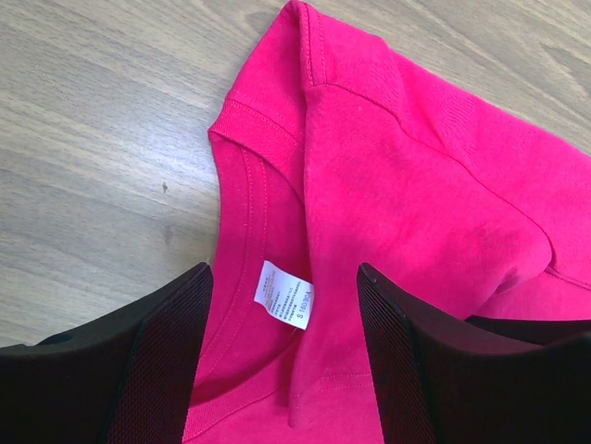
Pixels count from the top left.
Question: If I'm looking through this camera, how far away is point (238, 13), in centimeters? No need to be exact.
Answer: The camera is 20 cm from point (238, 13).

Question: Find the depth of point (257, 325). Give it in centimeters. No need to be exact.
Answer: Maybe 21 cm.

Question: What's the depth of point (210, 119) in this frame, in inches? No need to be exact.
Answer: Maybe 8 in.

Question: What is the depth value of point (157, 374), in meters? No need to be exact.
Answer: I'd say 0.09 m.

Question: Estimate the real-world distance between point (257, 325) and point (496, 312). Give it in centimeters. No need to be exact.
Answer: Approximately 17 cm.

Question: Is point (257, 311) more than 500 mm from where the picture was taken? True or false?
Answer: false

